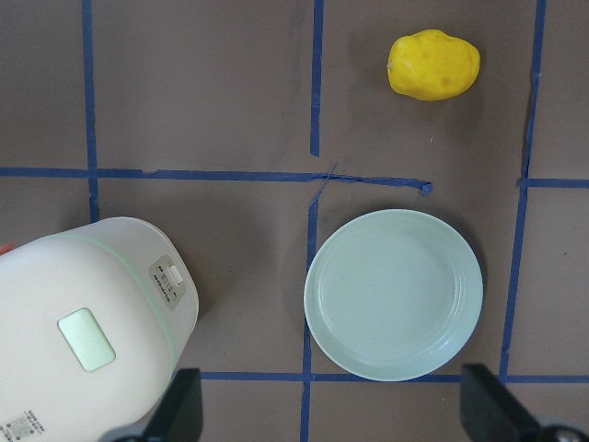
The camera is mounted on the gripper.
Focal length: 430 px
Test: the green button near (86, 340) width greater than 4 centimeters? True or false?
False.
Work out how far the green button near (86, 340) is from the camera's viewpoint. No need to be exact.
Estimated at 31 centimeters.
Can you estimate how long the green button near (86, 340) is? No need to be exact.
Estimated 4 centimeters.
